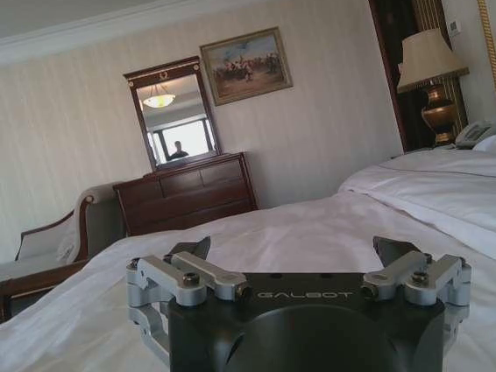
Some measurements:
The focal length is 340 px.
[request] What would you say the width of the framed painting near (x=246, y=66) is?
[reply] about 78 centimeters
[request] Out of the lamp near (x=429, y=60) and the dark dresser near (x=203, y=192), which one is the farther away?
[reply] the dark dresser
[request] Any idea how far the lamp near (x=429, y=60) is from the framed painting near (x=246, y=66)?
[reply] about 181 centimeters
